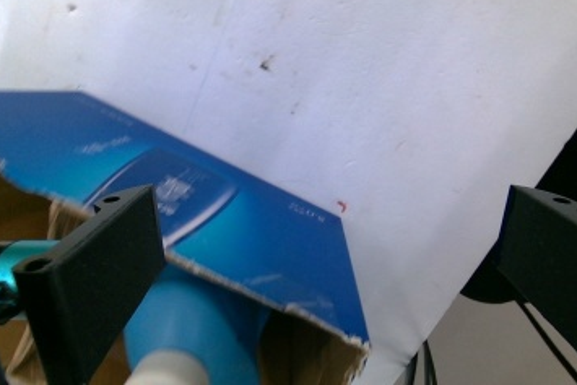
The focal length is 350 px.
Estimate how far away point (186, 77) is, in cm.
28.9
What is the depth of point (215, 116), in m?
0.297
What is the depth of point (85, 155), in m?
0.191
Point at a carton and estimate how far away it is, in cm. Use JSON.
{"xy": [52, 150], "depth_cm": 17.9}
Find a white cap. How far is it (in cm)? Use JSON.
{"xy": [169, 367], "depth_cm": 14.3}
